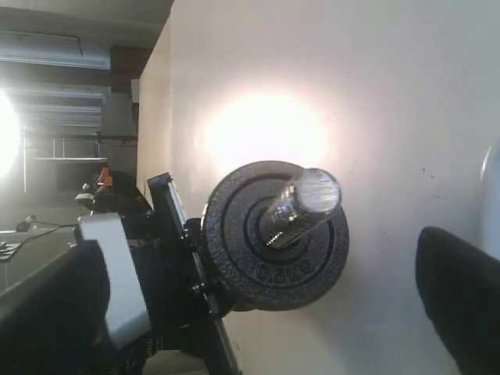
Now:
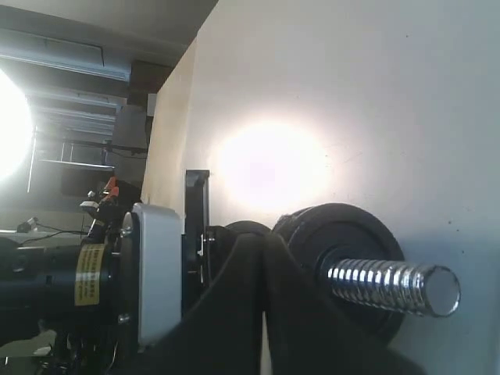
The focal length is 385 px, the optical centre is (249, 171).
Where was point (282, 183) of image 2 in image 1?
[266, 153]
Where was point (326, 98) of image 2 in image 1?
[299, 62]
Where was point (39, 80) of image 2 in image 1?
[19, 77]
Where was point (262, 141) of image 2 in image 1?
[244, 114]
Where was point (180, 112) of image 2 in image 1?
[163, 95]
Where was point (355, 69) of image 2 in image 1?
[325, 29]
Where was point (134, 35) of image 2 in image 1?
[109, 20]
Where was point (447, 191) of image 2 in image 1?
[419, 141]
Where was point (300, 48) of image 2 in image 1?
[270, 14]
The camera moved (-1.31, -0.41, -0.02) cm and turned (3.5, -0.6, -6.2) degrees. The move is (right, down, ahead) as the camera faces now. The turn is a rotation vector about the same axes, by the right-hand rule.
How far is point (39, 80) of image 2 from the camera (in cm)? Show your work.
Same point in image 1: (19, 77)
Lens distortion: small
Corrected for the turn = (19, 77) rotated by (-3.5, 0.6, 6.2) degrees = (38, 79)
Disparity in x = 38 - 39 = -1 px, too small to triangulate
Depth by eye ~ 332.9 cm
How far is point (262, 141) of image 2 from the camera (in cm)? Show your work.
Same point in image 1: (244, 114)
Lens distortion: small
Corrected for the turn = (244, 114) rotated by (-3.5, 0.6, 6.2) degrees = (253, 138)
Disparity in x = 253 - 262 = -9 px, too small to triangulate
Depth by eye ~ 51.4 cm
